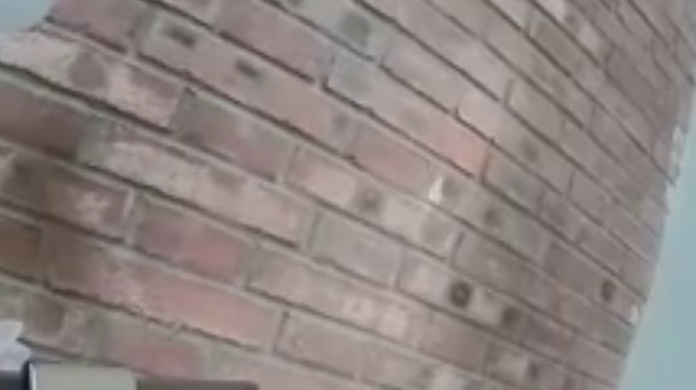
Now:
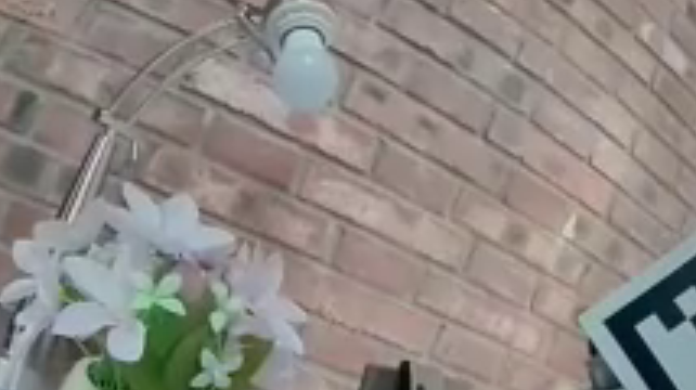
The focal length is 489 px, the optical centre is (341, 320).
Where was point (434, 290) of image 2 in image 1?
[270, 271]
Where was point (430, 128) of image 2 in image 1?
[253, 75]
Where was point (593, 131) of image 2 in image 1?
[459, 80]
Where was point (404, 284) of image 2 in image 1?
[232, 265]
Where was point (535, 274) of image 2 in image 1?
[396, 246]
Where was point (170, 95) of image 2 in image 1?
out of view
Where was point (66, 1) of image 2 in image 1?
out of view
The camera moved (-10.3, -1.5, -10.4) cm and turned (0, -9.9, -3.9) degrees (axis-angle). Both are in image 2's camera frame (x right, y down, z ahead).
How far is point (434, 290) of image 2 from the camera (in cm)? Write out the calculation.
Match in image 1: (270, 271)
Lens distortion: small
Corrected for the turn = (270, 271) rotated by (0, 9.9, 3.9) degrees = (358, 270)
Shift in x = 358 - 434 = -76 px
Pixels from centre = 358 - 341 = 17 px
Depth = (focal length * move right - pixels from centre * move ahead) / shift = (489 * (-10.3) - 17 * (-10.4)) / (-76) = (-5036.7 - (-176.8)) / (-76) = -4859.9 / (-76) = 63.9 cm
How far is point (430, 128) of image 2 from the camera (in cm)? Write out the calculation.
Match in image 1: (253, 75)
Lens distortion: too large to triangulate
Depth by eye ≈ 58.3 cm
